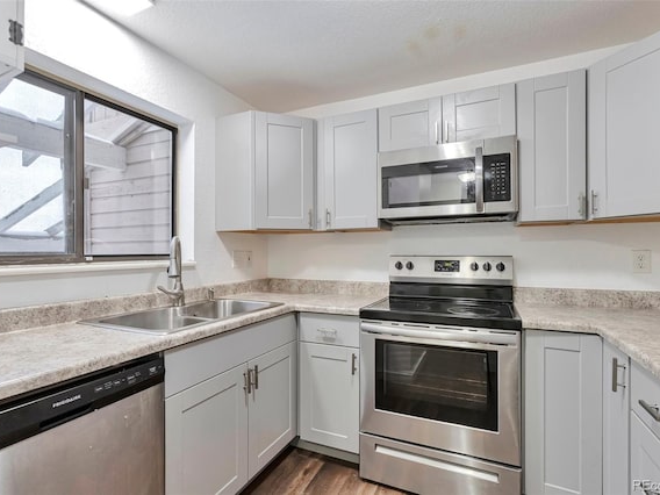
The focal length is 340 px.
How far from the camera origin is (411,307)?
191 cm

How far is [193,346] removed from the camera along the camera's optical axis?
138cm

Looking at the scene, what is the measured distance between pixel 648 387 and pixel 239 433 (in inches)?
62.7

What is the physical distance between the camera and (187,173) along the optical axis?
86.9 inches

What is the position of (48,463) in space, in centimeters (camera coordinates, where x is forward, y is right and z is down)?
(92, -75, 58)

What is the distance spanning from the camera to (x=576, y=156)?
1.71 meters

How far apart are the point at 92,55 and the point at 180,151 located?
692 millimetres

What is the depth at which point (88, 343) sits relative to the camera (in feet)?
3.91

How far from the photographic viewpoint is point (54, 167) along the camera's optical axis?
5.25ft

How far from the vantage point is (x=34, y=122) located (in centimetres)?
154

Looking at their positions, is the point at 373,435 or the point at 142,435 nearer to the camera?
the point at 142,435

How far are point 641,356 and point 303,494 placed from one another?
1.56 metres

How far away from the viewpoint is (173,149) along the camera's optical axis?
222 cm

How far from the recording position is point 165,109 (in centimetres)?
198

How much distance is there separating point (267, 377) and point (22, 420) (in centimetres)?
106

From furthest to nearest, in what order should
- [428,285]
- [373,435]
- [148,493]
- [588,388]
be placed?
1. [428,285]
2. [373,435]
3. [588,388]
4. [148,493]

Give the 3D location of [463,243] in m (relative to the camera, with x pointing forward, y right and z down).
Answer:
(2.20, 0.87, -0.03)

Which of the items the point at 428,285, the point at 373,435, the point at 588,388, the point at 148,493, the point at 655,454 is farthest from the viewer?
the point at 428,285

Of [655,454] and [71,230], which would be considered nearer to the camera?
[655,454]

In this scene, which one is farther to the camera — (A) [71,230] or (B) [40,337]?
(A) [71,230]

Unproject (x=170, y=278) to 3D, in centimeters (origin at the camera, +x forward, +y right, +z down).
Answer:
(190, -88, 17)

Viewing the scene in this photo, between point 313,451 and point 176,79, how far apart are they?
2373 mm

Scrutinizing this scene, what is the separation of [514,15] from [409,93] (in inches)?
32.5
